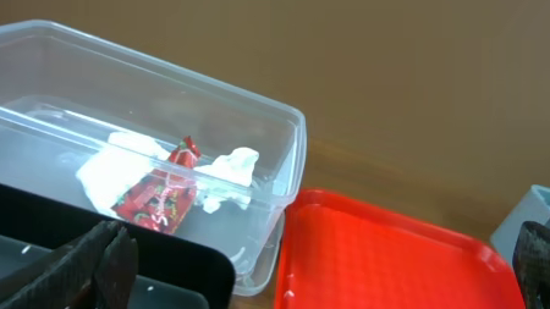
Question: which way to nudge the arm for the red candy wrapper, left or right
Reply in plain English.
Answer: Horizontally, the red candy wrapper is offset from the gripper to the left.

